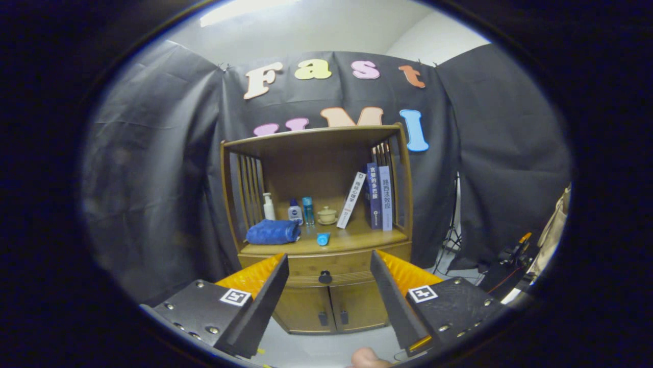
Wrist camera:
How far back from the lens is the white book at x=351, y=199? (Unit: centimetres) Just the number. 61.3
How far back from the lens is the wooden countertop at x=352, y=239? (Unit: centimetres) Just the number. 51.3
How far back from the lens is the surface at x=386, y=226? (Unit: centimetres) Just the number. 54.3
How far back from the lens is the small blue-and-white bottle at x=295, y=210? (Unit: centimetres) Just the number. 70.2
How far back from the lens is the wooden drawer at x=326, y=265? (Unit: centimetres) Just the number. 43.3
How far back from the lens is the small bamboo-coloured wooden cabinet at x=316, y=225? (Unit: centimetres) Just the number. 70.3
